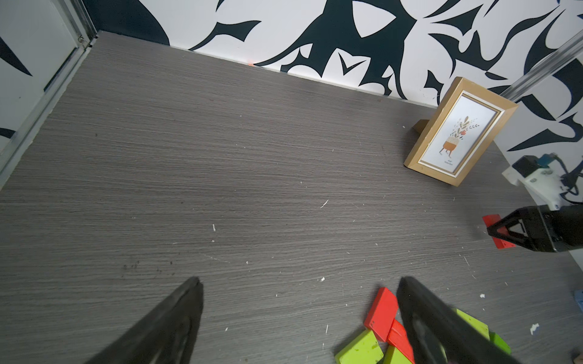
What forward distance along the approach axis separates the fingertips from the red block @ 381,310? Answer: 11.7 centimetres
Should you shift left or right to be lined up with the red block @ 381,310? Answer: right
